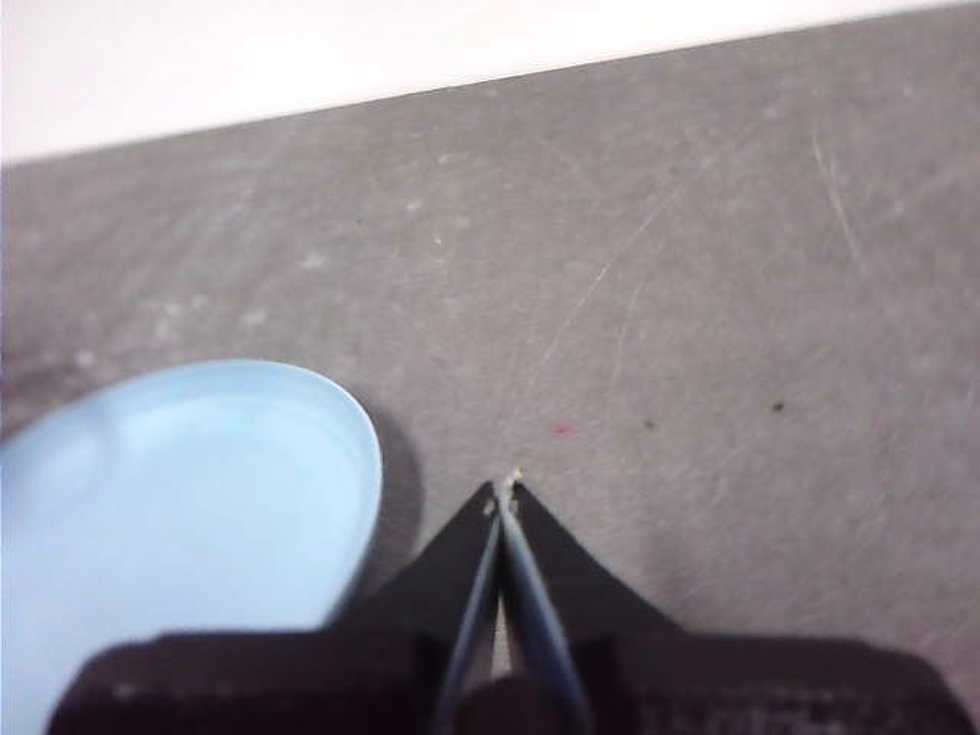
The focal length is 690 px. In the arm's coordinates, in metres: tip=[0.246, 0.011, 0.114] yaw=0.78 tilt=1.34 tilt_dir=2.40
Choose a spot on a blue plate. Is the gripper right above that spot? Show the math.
Blue plate: pixel (202, 496)
Going straight down, the gripper lands: below the image
Gap right in the image ≈ -0.148 m
Gap up in the image ≈ 0.118 m
Image right, in the arm's axes = (cos(yaw), sin(yaw)) = (cos(0.78), sin(0.78)) = (0.711, 0.703)
Image up, in the arm's axes = (-sin(yaw), cos(yaw)) = (-0.703, 0.711)
Move = gap right × image right + gap up × image up = -0.148 × (0.711, 0.703) + 0.118 × (-0.703, 0.711) = (-0.188, -0.020) m
New position = tip + move = (0.246, 0.011) + (-0.188, -0.020) = (0.058, -0.009) m
Length of the move = √((-0.188)² + (-0.020)²) = 0.189 m
Lined up (within 0.02 m)? 0.189 ≥ 0.02, so no
